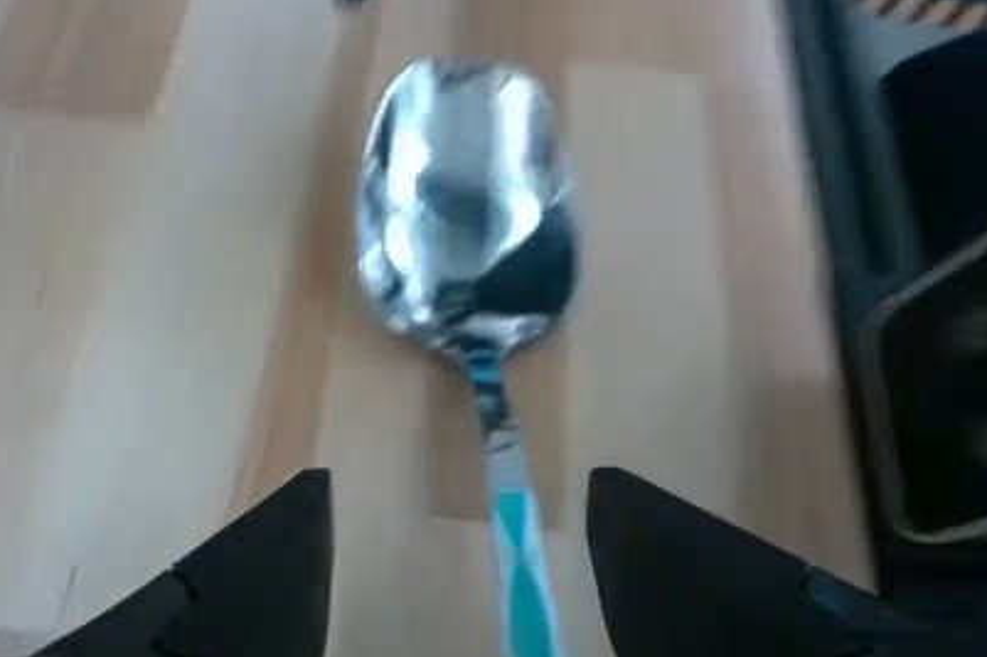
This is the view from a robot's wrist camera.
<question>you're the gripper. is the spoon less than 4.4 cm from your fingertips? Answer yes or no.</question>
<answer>No</answer>
